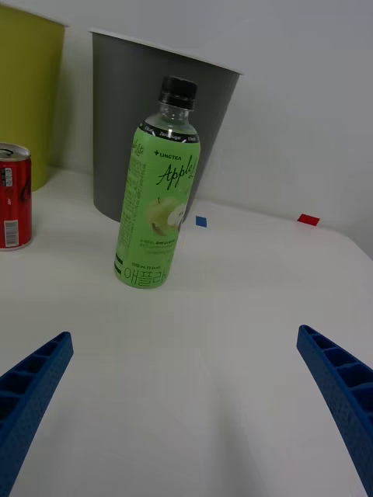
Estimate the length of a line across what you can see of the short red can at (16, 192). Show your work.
Real size ≈ 10.8 cm
Opposite edges: (16, 145), (16, 248)
Size in the image = 248 - 145 = 103 px
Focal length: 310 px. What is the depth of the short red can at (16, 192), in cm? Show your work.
Depth = focal length · real size / size in the image = 310 · 10.8 / 103 = 32.5 cm
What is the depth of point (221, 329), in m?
0.31
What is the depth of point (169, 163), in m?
0.26
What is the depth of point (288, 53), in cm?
47.9
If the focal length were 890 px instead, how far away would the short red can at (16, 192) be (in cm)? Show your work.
Depth = focal length · real size / size in the image = 890 · 10.8 / 103 = 93.3 cm
